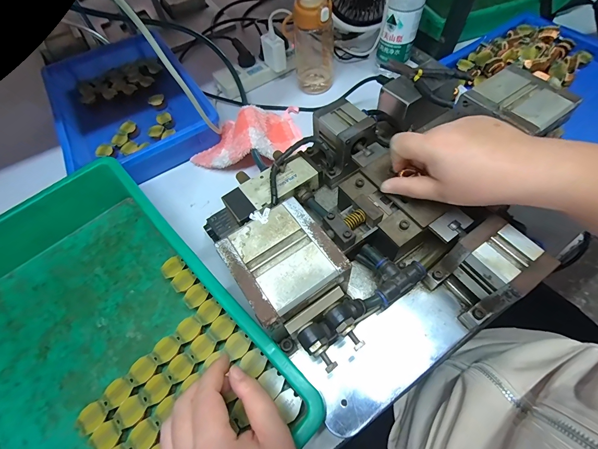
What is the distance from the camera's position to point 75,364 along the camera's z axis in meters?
0.35

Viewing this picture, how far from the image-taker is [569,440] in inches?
6.33

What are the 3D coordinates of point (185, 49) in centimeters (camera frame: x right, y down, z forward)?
(-26.9, -41.7, 69.4)

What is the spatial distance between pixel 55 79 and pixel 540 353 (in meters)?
0.89

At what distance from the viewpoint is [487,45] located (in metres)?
0.54

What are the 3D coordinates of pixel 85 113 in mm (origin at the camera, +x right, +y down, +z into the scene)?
(-427, -222, 582)

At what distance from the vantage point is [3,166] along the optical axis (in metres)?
0.56

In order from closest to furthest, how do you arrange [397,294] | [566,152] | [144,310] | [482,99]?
[566,152] < [397,294] < [482,99] < [144,310]

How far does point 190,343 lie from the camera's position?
34.1 centimetres

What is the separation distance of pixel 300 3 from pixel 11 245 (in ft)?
1.80

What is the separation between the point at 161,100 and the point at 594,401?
27.56 inches

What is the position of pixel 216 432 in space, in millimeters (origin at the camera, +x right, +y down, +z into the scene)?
(-55, 139, 195)

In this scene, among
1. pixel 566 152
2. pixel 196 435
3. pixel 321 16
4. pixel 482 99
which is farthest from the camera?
pixel 321 16

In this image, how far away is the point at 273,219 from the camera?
0.28m

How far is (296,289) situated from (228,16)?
78.5 centimetres

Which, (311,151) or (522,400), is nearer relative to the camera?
(522,400)

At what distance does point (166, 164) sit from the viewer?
0.49 metres

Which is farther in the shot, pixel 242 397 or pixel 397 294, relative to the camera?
pixel 397 294

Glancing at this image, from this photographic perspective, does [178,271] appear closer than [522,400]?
No

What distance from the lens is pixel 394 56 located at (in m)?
0.54

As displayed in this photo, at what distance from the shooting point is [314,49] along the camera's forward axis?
2.025 ft

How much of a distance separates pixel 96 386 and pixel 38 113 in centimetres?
60.1

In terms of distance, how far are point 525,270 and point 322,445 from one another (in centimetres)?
25.6
